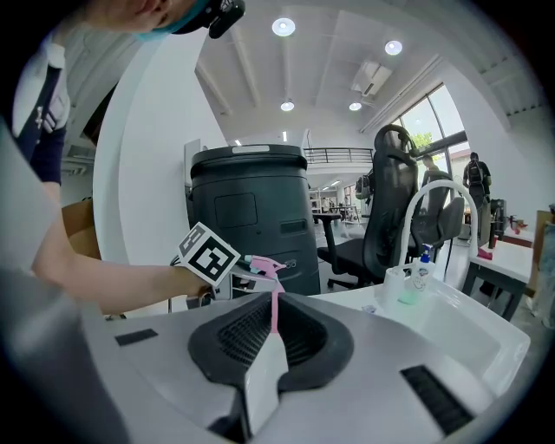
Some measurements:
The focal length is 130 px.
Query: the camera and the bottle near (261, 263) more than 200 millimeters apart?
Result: Yes
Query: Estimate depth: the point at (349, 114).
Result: 4060 millimeters
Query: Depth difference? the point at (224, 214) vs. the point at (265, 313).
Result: 375 millimeters
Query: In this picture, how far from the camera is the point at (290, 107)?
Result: 3683 millimeters
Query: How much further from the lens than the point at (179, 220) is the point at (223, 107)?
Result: 3145 millimeters
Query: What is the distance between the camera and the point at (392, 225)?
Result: 550 millimeters
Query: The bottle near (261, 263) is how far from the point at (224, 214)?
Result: 274 millimeters
